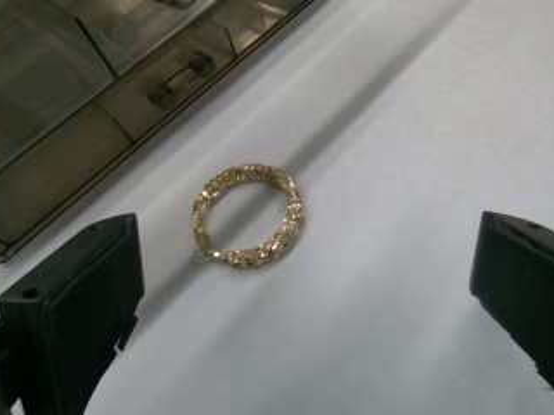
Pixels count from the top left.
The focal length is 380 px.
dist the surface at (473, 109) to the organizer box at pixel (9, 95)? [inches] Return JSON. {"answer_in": 7.2}
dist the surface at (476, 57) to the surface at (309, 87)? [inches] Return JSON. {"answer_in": 3.0}
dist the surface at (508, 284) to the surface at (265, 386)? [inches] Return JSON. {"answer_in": 3.0}
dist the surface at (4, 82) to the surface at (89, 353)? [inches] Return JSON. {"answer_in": 4.6}
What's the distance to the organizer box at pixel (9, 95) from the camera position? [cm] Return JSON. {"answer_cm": 13.6}
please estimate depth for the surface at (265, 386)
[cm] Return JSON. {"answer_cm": 12.0}
